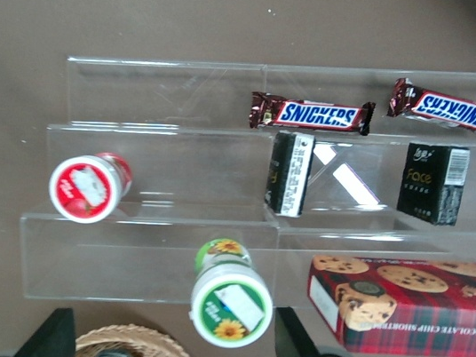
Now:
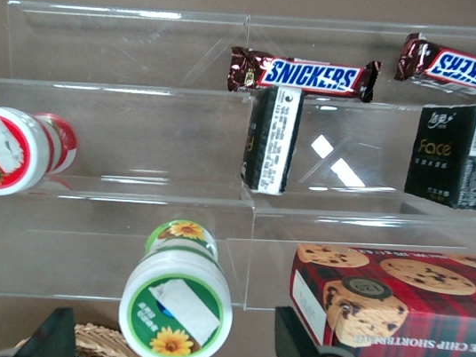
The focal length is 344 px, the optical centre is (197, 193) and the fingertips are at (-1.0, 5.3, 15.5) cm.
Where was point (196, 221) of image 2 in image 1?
[233, 239]
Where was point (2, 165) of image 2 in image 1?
[90, 201]
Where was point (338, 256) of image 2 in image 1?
[345, 264]
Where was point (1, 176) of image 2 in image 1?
[89, 208]
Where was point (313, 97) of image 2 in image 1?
[320, 132]
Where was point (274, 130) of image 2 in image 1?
[293, 168]
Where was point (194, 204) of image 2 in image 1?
[231, 226]
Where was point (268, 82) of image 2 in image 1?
[283, 120]
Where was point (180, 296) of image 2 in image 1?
[236, 296]
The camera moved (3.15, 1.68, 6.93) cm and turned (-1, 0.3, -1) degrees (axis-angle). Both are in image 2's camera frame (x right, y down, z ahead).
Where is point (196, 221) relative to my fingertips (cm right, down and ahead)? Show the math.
Match in image 1: (233, 239)
Lens distortion: small
Without the rotation = (233, 239) rotated by (1, -0.3, 1) degrees = (230, 233)
Parallax in x = 230 - 196 = 34 px
Pixels from centre = 230 - 197 = 33 px
Depth = (focal length * move right - pixels from centre * move ahead) / parallax = (344 * 3.15 - 33 * 6.93) / 34 = (1083.6 - 228.69) / 34 = 854.91 / 34 = 25.1 cm
Right of the camera = (x - centre x) * depth / focal length = (196 - 197) * 25.1 / 344 = -0.1 cm
Down from the camera = (y - centre y) * depth / focal length = (221 - 193) * 25.1 / 344 = 2.0 cm
From the fingertips = (right, down, depth) - fingertips = (-0.1, 2.0, 25.1) - (-1.0, 5.3, 15.5) = (0.9, -3.3, 9.6) cm
Between the fingers? no
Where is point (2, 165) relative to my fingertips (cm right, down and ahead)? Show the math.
Match in image 1: (90, 201)
Lens distortion: small
Without the rotation = (90, 201) rotated by (1, -0.3, 1) degrees = (88, 193)
Parallax in x = 88 - 2 = 86 px
Pixels from centre = 88 - 197 = -109 px
Depth = (focal length * move right - pixels from centre * move ahead) / parallax = (344 * 3.15 - (-109) * 6.93) / 86 = (1083.6 - (-755.37)) / 86 = 1838.97 / 86 = 21.4 cm
Right of the camera ≈ -12.3 cm
Down from the camera ≈ -1.7 cm
From the fingertips = (right, down, depth) - fingertips = (-12.3, -1.7, 21.4) - (-1.0, 5.3, 15.5) = (-11.3, -7.0, 5.9) cm
Between the fingers? no
